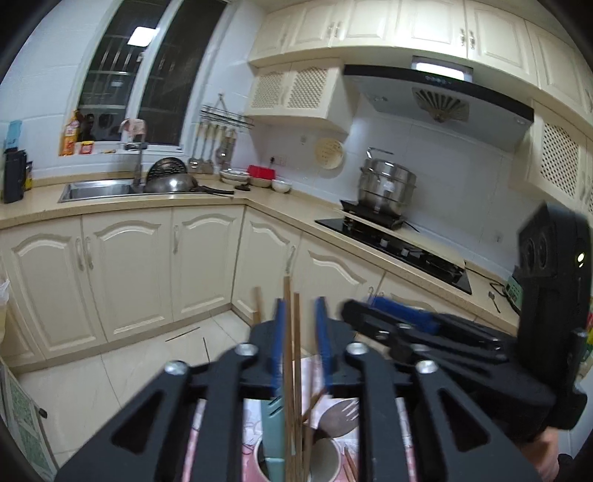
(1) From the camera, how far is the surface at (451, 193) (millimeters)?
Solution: 1063mm
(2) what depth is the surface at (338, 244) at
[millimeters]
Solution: 912mm
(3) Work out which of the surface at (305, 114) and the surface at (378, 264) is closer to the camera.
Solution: the surface at (378, 264)
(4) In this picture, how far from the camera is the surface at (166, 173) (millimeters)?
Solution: 1050mm
